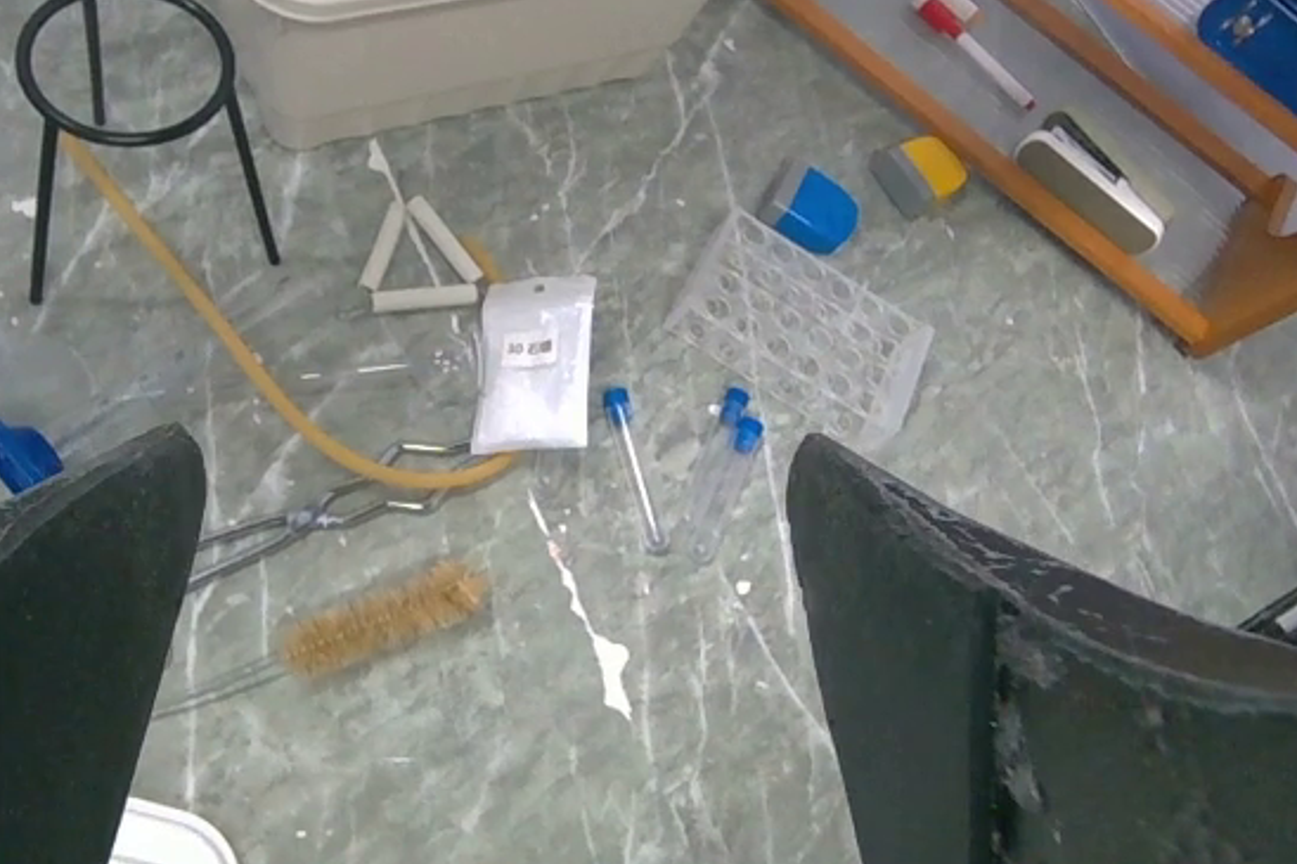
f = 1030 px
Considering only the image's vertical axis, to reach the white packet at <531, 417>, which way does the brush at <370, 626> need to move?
up
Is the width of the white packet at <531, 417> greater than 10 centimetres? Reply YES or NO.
NO.
